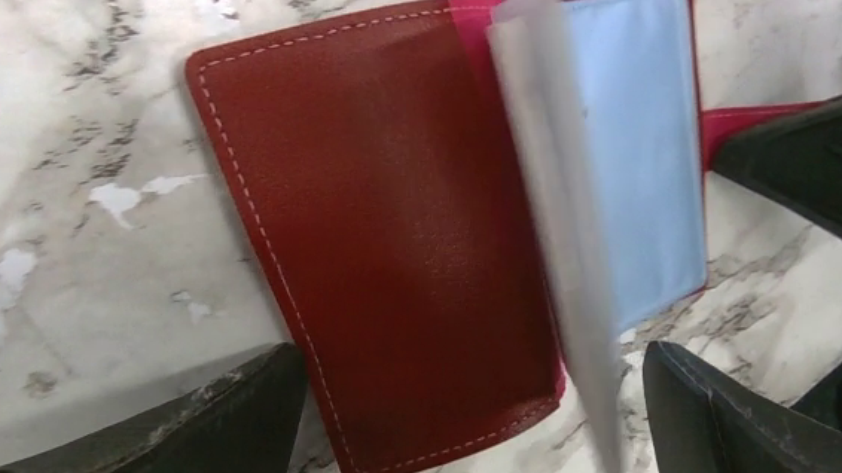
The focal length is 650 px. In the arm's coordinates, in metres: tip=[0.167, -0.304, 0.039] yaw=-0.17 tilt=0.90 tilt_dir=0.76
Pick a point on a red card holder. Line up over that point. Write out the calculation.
Red card holder: pixel (350, 104)
Spot straight below the gripper: (431, 337)
Error right in the image: about -0.019 m
Error up in the image: about 0.057 m
Image right, in the arm's axes = (cos(yaw), sin(yaw)) = (cos(-0.17), sin(-0.17)) = (0.986, -0.169)
Image up, in the arm's axes = (-sin(yaw), cos(yaw)) = (0.169, 0.986)
Move = error right * image right + error up * image up = -0.019 * (0.986, -0.169) + 0.057 * (0.169, 0.986) = (-0.009, 0.059) m
New position = tip + move = (0.167, -0.304) + (-0.009, 0.059) = (0.158, -0.245) m
Length of the move = sqrt((-0.009)^2 + 0.059^2) = 0.060 m
Already lined up (within 0.02 m)? 0.060 >= 0.02, so no
